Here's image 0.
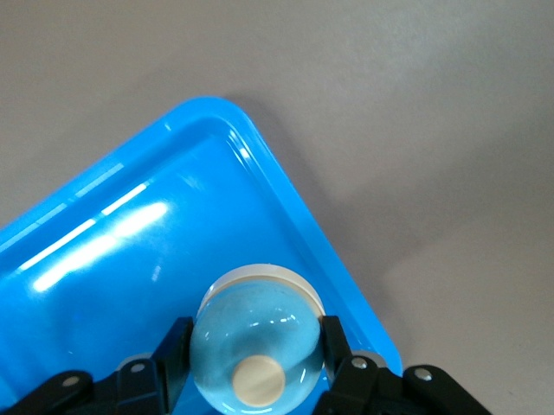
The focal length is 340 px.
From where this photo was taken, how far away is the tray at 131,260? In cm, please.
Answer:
About 26.9 cm
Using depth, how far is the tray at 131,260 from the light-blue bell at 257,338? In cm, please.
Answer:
About 18.2 cm
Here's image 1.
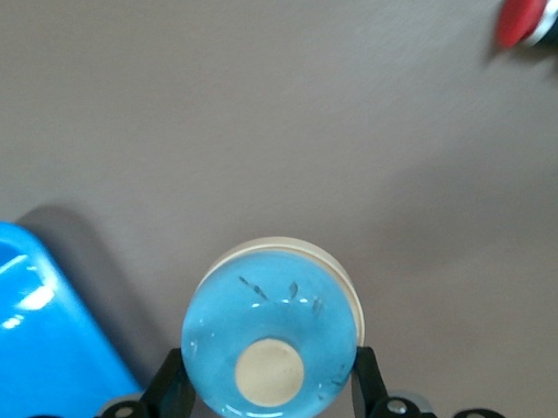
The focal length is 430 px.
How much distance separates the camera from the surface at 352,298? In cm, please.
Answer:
About 15.0 cm
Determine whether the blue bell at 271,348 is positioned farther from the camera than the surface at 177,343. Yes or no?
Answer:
No
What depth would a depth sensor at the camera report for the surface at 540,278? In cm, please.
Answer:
About 25.2 cm
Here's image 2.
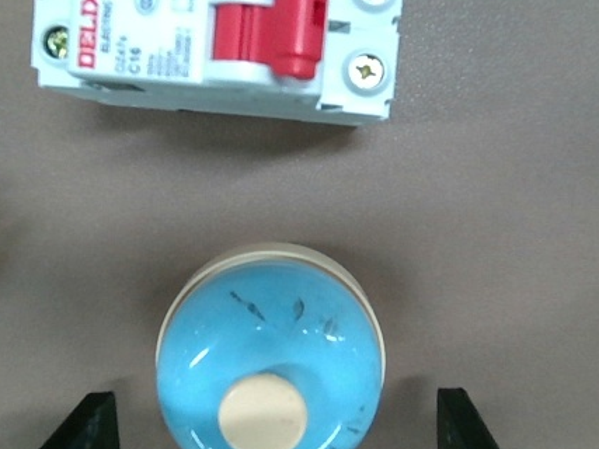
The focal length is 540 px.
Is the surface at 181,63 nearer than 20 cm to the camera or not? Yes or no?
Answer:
Yes
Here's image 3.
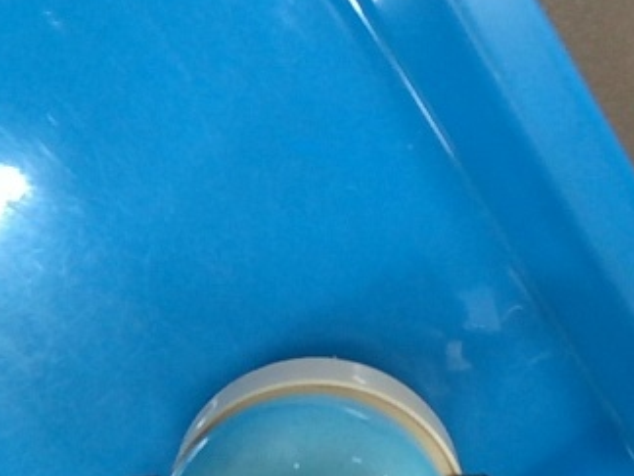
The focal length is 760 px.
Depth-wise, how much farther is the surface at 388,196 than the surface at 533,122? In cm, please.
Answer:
About 3.1 cm
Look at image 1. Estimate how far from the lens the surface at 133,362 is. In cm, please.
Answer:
About 30.1 cm
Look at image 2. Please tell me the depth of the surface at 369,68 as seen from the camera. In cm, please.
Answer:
About 11.4 cm
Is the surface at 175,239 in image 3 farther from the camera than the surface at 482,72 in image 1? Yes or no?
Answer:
No
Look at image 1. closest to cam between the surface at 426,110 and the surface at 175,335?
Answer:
The surface at 426,110
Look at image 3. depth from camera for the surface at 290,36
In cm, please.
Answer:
About 15.7 cm
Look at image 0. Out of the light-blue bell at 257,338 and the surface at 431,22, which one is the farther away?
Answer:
The surface at 431,22
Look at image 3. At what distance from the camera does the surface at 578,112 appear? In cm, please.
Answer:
About 13.1 cm
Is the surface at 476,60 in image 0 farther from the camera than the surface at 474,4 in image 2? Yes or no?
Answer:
Yes
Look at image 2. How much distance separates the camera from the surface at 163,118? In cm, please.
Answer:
About 15.6 cm
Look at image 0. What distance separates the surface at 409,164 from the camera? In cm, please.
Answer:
About 25.3 cm
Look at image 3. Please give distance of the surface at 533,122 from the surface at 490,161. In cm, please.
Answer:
About 1.9 cm
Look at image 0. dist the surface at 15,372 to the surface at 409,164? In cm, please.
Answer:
About 34.9 cm
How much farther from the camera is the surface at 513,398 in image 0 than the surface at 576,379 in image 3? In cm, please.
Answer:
11.0 cm
